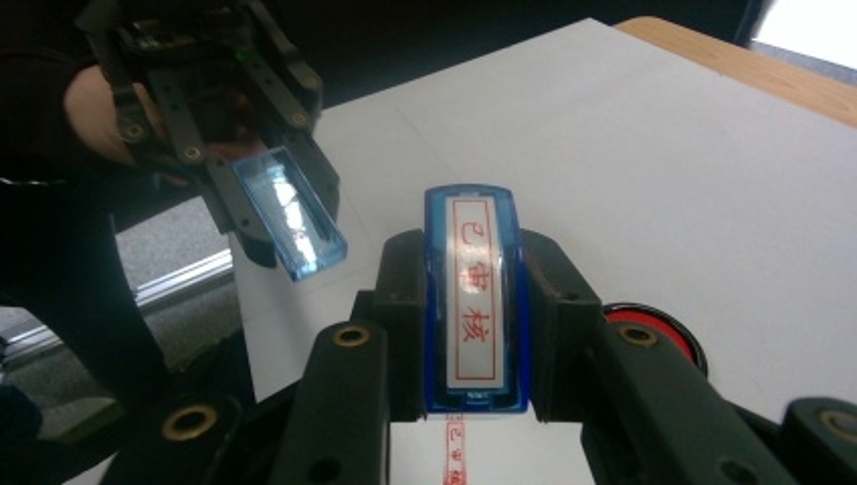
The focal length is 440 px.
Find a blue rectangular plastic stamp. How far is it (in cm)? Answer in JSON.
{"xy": [310, 247], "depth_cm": 16.2}
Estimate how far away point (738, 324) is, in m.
0.255
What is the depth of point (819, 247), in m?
0.284
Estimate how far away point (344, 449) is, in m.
0.048
